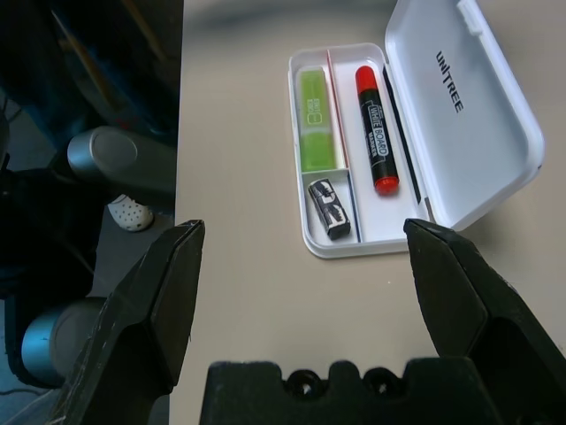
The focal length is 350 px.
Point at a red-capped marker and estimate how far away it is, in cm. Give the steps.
Position in the image: (382, 161)
Edge pixels: (365, 132), (387, 128)
Apparent span = sqrt((387 - 365)**2 + (132 - 128)**2) = 22 px
True span ~ 1.6 cm
Depth = focal length * true span / apparent span = 350 * 1.6 / 22 = 25.5 cm
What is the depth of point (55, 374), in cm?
33.9
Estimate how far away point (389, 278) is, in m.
0.225
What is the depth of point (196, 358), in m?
0.215
